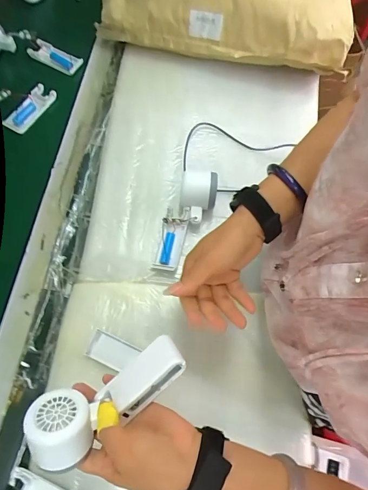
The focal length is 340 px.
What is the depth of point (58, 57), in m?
0.65
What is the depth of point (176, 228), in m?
0.52
